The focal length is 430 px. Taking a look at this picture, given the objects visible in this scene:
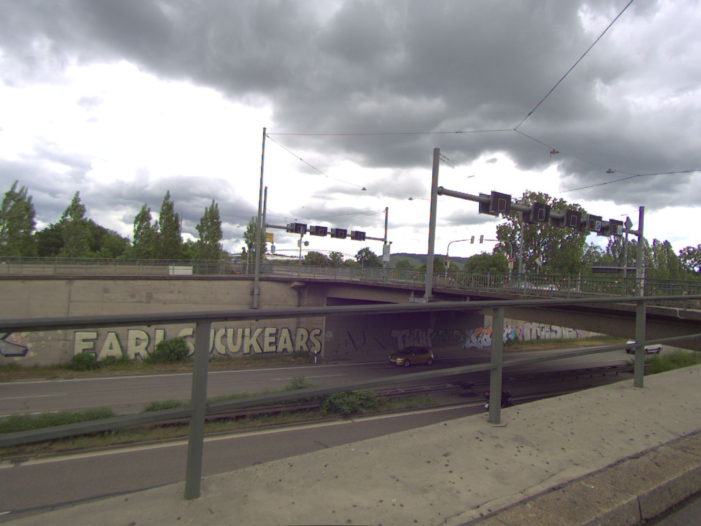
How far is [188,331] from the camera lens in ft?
106

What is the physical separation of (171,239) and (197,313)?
16879 millimetres

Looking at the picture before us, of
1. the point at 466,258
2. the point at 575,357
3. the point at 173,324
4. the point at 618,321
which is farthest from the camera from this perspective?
the point at 466,258

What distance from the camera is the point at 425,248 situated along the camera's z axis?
1000 inches

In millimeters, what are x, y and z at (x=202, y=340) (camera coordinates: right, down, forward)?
(-11460, 5724, 32740)

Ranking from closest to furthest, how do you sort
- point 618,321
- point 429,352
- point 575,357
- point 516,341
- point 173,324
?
point 618,321 < point 173,324 < point 429,352 < point 575,357 < point 516,341

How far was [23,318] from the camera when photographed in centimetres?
2663

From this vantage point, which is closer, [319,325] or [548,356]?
[319,325]

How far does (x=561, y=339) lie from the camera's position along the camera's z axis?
57.7 meters

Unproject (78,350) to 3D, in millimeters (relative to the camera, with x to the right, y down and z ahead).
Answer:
(-18034, 5589, 27764)

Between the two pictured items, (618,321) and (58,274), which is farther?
(58,274)

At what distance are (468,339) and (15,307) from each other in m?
41.8

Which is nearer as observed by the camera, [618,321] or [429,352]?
[618,321]

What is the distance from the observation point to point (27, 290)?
26.8 metres

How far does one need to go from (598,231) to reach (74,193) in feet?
151

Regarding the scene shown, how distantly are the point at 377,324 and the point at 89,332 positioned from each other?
24374 mm

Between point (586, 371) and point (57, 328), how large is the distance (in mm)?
39544

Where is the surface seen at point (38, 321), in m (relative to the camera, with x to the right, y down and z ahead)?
(-20.25, 3.69, 27.08)

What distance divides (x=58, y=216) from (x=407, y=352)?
33.1 meters

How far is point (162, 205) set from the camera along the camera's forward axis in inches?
1852

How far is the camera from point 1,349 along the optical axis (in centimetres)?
2597

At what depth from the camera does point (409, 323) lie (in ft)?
145

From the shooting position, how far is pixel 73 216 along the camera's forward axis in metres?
37.2
